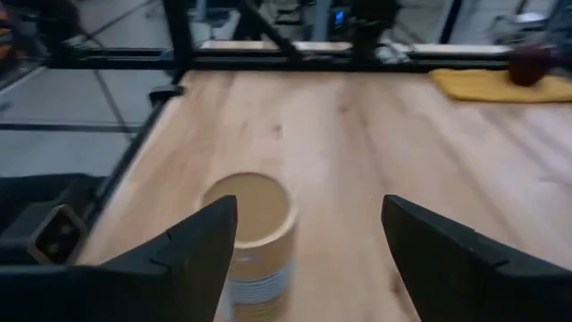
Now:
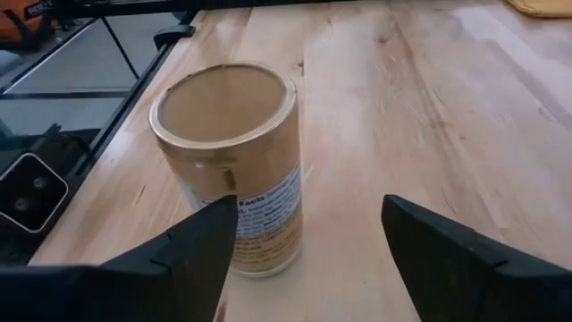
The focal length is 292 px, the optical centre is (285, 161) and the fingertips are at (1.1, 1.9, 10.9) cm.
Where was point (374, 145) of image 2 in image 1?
[337, 199]
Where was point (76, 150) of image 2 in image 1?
[88, 199]
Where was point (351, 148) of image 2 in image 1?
[319, 201]
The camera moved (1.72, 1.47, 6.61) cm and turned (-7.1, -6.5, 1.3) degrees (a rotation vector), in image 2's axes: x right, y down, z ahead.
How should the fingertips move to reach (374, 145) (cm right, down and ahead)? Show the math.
Same point in image 1: (337, 199)
Lens distortion: small
With the camera's turn undone = (337, 199) rotated by (7.1, 6.5, -1.3) degrees = (372, 162)
Parallax in y = 162 - 145 = 17 px
Pixels from centre = 162 - 161 = 1 px
Depth = (focal length * move down - pixels from centre * move ahead) / parallax = (292 * 1.47 - 1 * 6.61) / 17 = (429.24 - 6.61) / 17 = 422.63 / 17 = 24.9 cm
Right of the camera = (x - centre x) * depth / focal length = (374 - 285) * 24.9 / 292 = 7.6 cm
Down from the camera = (y - centre y) * depth / focal length = (145 - 161) * 24.9 / 292 = -1.4 cm
Offset = (right, down, depth) - fingertips = (7.6, -1.4, 24.9) - (1.1, 1.9, 10.9) = (6.5, -3.3, 14.0) cm
Between the fingers? no
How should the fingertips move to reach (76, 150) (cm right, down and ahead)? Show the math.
Same point in image 1: (88, 199)
Lens distortion: small
With the camera's turn undone = (88, 199) rotated by (7.1, 6.5, -1.3) degrees = (135, 165)
Parallax in x = 135 - 76 = 59 px
Pixels from centre = 135 - 285 = -150 px
Depth = (focal length * move right - pixels from centre * move ahead) / parallax = (292 * 1.72 - (-150) * 6.61) / 59 = (502.24 - (-991.5)) / 59 = 1493.74 / 59 = 25.3 cm
Right of the camera ~ -18.3 cm
Down from the camera ~ -0.9 cm
Offset = (right, down, depth) - fingertips = (-18.3, -0.9, 25.3) - (1.1, 1.9, 10.9) = (-19.4, -2.8, 14.4) cm
Between the fingers? no
